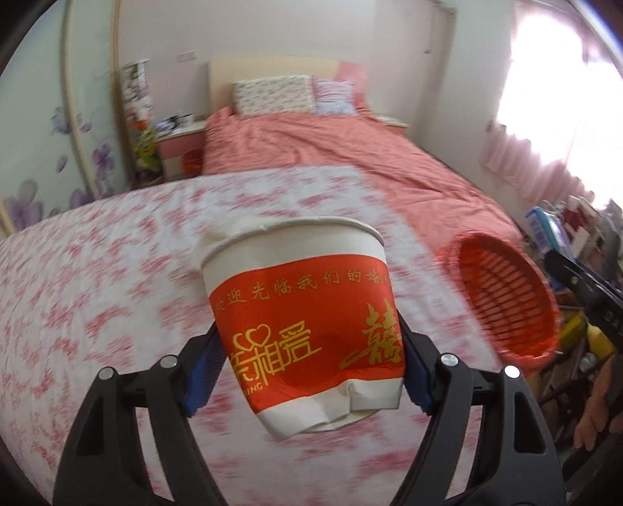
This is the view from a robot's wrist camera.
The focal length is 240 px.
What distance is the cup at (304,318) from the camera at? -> About 83 millimeters.
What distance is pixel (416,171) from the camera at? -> About 1164 millimeters.
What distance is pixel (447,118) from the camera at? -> About 2200 millimeters.
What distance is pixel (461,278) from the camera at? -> About 443 millimeters.
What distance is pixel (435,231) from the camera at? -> About 756 millimeters.
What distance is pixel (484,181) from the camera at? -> About 2044 millimeters.
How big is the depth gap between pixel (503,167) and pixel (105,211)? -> About 1391 millimeters.
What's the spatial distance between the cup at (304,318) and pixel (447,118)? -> About 3166 millimeters.
